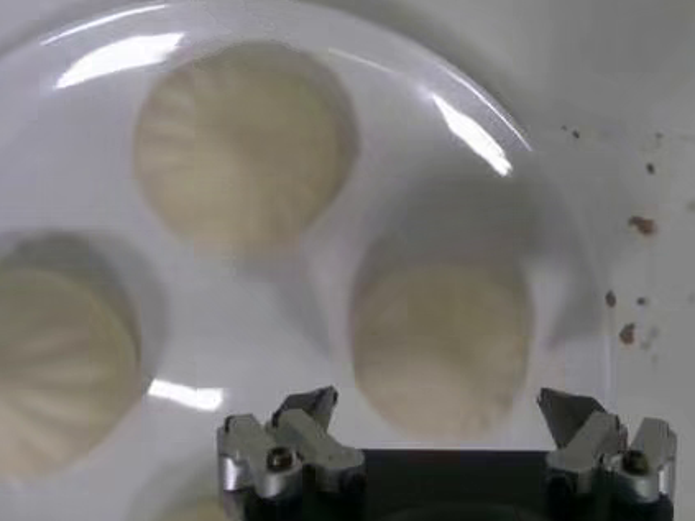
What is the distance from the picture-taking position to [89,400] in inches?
9.55

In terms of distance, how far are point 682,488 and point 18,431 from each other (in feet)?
1.024

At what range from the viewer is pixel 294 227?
0.801ft

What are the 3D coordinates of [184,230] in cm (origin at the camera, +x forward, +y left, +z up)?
(24.3, 6.9, 1.3)

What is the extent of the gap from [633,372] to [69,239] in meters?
0.267

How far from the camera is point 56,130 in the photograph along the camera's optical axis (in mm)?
234

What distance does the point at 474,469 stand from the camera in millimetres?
150

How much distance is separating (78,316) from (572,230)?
0.734ft

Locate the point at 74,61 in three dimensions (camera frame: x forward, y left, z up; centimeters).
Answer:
(23.0, 10.8, 7.9)

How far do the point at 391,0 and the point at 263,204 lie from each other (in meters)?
0.110

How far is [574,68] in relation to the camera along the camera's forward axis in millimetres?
251

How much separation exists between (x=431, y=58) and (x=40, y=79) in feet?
0.523

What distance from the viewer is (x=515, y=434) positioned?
25.0cm

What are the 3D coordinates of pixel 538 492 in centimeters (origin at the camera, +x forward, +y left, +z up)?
(14.0, -5.2, -6.3)

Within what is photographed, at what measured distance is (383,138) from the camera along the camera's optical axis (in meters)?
0.241

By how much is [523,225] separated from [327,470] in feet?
0.497

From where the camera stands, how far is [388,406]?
0.247 meters

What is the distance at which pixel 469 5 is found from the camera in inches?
9.78
